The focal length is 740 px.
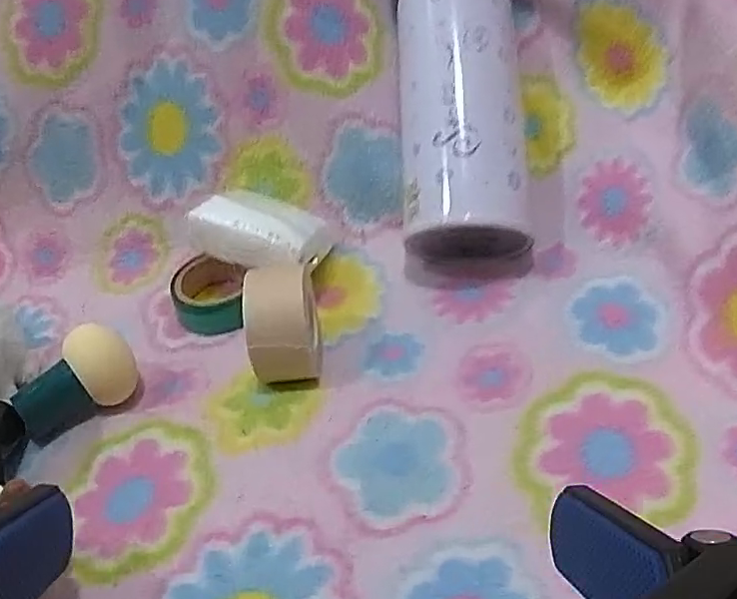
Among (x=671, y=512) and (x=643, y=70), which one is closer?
(x=671, y=512)

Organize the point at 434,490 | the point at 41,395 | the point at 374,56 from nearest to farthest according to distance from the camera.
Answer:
the point at 434,490 < the point at 41,395 < the point at 374,56

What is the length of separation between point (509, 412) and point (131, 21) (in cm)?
28.8

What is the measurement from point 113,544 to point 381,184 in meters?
0.223

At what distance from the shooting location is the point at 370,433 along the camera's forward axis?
11.12 inches

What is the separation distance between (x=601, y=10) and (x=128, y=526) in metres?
0.327

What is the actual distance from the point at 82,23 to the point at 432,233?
23.2cm

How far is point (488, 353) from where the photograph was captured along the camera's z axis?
309 millimetres

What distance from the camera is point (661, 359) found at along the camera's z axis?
286 mm

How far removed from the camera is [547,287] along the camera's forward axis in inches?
13.15

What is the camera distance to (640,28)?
34.6cm

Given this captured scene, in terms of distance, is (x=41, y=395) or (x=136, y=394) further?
(x=136, y=394)

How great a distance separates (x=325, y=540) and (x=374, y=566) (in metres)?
0.021

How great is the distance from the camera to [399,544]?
237 millimetres

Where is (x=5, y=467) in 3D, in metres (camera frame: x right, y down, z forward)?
(-0.153, 0.071, 0.285)

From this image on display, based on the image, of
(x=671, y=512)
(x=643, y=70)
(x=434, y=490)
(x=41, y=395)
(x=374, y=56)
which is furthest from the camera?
(x=374, y=56)

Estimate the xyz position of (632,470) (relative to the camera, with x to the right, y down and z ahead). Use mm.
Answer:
(91, 58, 241)

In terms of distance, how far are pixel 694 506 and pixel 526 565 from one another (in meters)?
0.060

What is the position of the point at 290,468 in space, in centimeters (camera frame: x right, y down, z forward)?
(-2.9, 6.2, 27.1)

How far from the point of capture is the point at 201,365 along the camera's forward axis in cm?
33.1

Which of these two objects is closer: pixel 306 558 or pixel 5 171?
pixel 306 558

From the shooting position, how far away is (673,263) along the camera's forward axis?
12.29 inches

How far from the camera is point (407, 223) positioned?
0.343 metres
